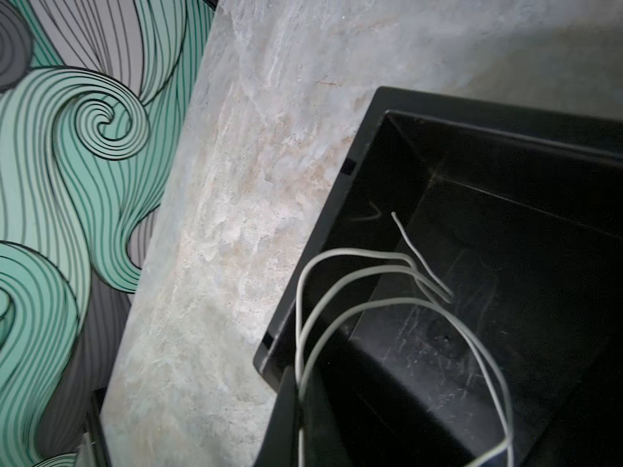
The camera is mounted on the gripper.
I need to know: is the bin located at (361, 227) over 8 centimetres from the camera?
Yes.
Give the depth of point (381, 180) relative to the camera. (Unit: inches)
Approximately 5.1 inches.
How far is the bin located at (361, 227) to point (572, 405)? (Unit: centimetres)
Approximately 11.1 centimetres.
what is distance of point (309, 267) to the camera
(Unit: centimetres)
Approximately 12.4 centimetres.
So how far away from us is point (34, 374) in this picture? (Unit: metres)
Approximately 0.427 metres.
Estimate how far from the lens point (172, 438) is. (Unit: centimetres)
Approximately 31.2 centimetres.
